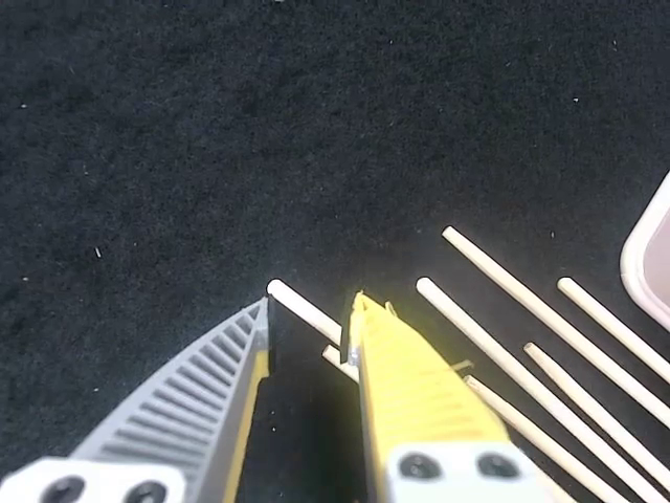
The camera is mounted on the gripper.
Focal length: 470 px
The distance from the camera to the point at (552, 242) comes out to 7.2 inches.
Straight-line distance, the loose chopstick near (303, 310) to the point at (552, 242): 3.9 inches.
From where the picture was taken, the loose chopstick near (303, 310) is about 6.4 inches away.
